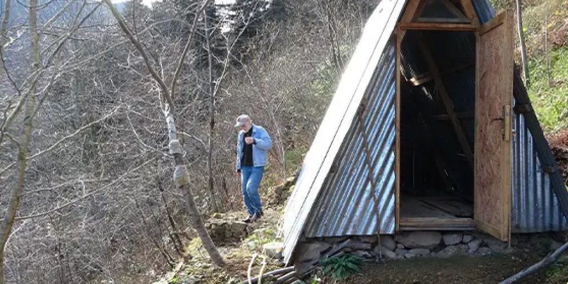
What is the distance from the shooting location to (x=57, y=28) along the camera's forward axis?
5.86 m

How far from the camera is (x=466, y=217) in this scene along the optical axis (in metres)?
5.17

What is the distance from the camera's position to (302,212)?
16.6 ft

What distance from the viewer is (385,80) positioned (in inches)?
190

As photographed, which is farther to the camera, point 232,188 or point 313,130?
point 313,130

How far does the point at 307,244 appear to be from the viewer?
4831mm

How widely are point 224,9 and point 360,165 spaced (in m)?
10.7

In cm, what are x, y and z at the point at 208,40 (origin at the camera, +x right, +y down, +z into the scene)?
(-179, -241, 1085)

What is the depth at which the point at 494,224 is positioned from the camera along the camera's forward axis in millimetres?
4476

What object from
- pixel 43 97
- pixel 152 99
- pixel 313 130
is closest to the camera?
pixel 43 97

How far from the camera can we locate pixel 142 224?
10703 millimetres

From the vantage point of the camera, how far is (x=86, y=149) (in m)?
14.1

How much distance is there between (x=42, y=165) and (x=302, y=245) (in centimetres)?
1011

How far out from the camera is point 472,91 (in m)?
5.80

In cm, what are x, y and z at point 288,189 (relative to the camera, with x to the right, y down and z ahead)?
(11, 104, 970)

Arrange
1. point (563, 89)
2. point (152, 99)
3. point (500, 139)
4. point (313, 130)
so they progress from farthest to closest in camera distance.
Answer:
point (313, 130), point (152, 99), point (563, 89), point (500, 139)

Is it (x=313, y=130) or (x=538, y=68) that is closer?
(x=538, y=68)

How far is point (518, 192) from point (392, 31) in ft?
7.21

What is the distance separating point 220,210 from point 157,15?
15.3 feet

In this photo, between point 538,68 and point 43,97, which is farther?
point 538,68

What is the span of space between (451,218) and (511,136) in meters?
1.20

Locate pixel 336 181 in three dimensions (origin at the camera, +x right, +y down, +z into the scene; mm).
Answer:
(571, 428, 4810)

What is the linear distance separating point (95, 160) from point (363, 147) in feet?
36.4
